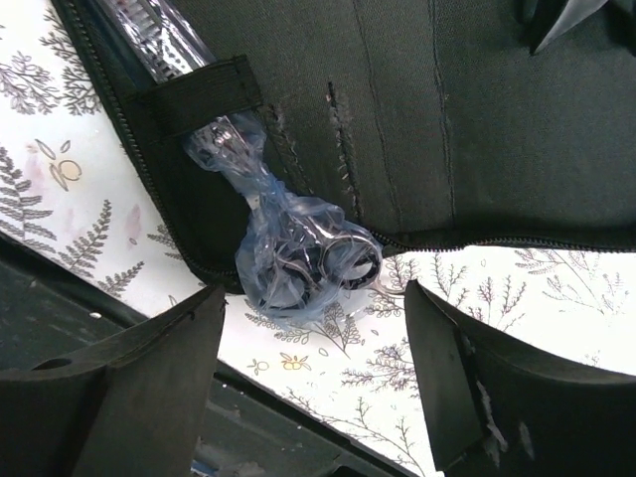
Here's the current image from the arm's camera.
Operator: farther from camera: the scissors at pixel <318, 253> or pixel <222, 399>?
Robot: pixel <222, 399>
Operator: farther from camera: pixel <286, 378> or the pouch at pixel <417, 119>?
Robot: pixel <286, 378>
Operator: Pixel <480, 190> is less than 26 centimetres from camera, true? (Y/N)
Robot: Y.
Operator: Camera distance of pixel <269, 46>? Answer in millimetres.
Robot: 126
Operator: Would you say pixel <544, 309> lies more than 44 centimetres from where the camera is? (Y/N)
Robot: N.
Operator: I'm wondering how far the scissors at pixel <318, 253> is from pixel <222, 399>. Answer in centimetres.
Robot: 11.8
